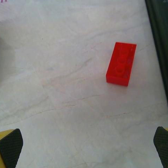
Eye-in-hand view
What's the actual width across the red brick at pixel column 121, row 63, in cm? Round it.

around 3 cm

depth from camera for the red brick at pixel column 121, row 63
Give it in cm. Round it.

around 19 cm

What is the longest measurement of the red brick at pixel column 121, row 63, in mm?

around 65 mm

